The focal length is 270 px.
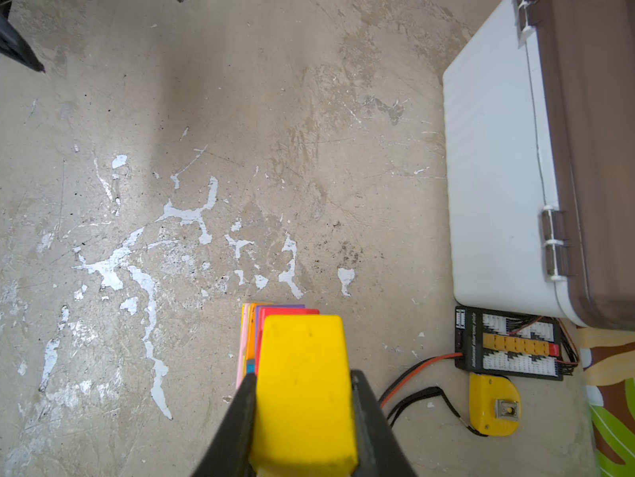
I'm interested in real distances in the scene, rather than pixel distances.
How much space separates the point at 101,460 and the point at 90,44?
0.398 metres

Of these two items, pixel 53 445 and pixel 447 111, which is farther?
pixel 447 111

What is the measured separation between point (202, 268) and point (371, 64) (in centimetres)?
33.8

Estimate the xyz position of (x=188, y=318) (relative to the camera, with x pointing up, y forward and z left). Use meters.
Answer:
(-0.076, 0.263, 0.131)

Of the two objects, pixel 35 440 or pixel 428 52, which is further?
pixel 428 52

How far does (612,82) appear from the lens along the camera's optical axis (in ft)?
0.703

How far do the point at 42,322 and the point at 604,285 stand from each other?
1.512 ft

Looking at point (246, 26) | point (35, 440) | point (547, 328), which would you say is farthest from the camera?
point (547, 328)

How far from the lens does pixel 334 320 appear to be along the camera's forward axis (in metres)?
0.100

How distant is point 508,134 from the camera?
28.1cm

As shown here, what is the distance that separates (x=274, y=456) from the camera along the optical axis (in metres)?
0.071

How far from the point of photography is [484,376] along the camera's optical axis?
31.8 centimetres

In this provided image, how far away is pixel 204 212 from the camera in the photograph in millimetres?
284

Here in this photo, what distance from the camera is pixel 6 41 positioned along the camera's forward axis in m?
0.111

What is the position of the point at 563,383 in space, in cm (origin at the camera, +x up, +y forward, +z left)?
(-17.5, 37.2, -31.7)

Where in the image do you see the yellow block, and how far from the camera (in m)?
[304,388], 0.083 m

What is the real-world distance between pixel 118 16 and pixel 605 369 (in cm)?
74.6

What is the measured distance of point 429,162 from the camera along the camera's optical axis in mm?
375
